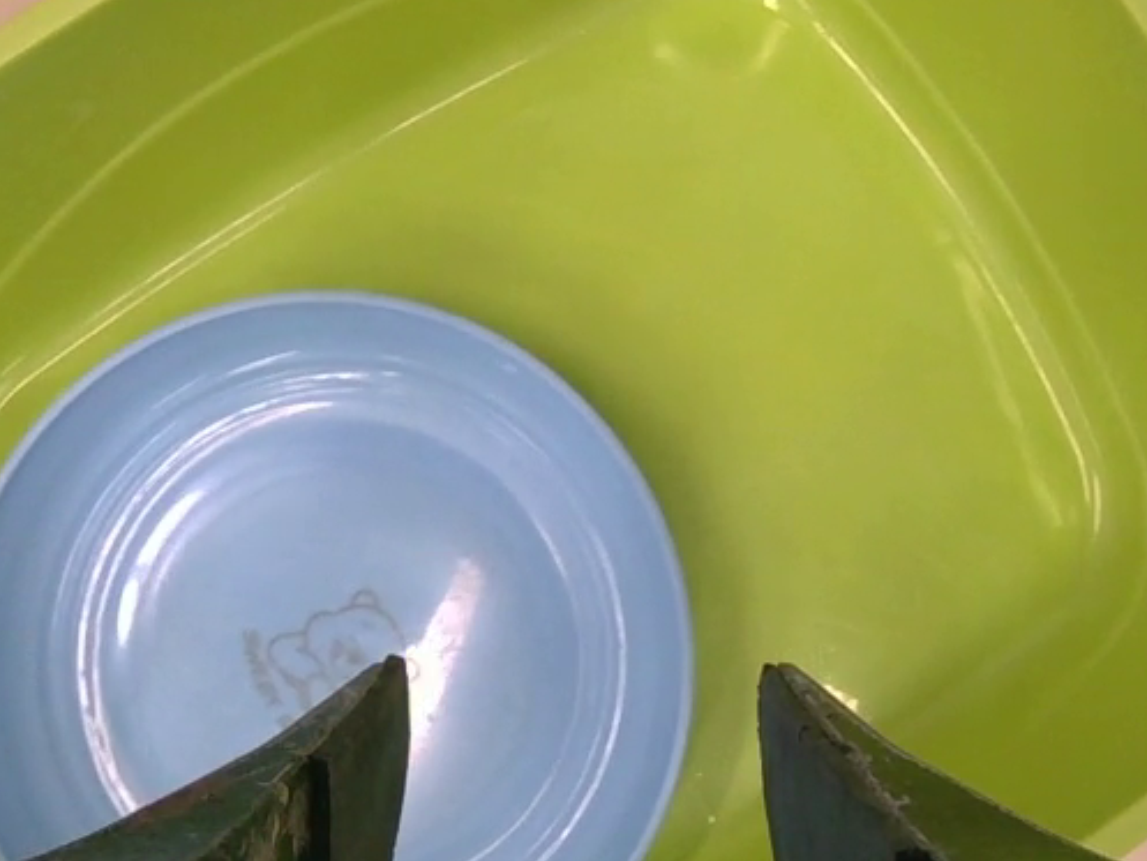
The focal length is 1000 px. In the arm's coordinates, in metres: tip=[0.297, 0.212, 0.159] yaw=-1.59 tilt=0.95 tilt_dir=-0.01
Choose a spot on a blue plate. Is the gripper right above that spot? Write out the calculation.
Blue plate: at (319, 490)
Going straight down, the gripper lands at: (595, 656)
Gap right in the image ≈ -0.082 m
Gap up in the image ≈ 0.047 m
Image right, in the arm's axes = (cos(yaw), sin(yaw)) = (cos(-1.59), sin(-1.59)) = (-0.019, -1.000)
Image up, in the arm's axes = (-sin(yaw), cos(yaw)) = (1.000, -0.019)
Move = gap right × image right + gap up × image up = -0.082 × (-0.019, -1.000) + 0.047 × (1.000, -0.019) = (0.049, 0.081) m
Target = tip + move = (0.297, 0.212) + (0.049, 0.081) = (0.346, 0.293) m
Distance to move = √(0.049² + 0.081²) = 0.095 m
Lined up (within 0.02 m)? 0.095 ≥ 0.02, so no
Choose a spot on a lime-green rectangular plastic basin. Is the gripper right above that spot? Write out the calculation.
Lime-green rectangular plastic basin: at (871, 220)
Going straight down, the gripper lands at: (595, 656)
Gap right in the image ≈ 0.081 m
Gap up in the image ≈ 0.129 m
Image right, in the arm's axes = (cos(yaw), sin(yaw)) = (cos(-1.59), sin(-1.59)) = (-0.019, -1.000)
Image up, in the arm's axes = (-sin(yaw), cos(yaw)) = (1.000, -0.019)
Move = gap right × image right + gap up × image up = 0.081 × (-0.019, -1.000) + 0.129 × (1.000, -0.019) = (0.127, -0.083) m
Target = tip + move = (0.297, 0.212) + (0.127, -0.083) = (0.424, 0.129) m
Distance to move = √(0.127² + (-0.083)²) = 0.152 m
Lined up (within 0.02 m)? 0.152 ≥ 0.02, so no
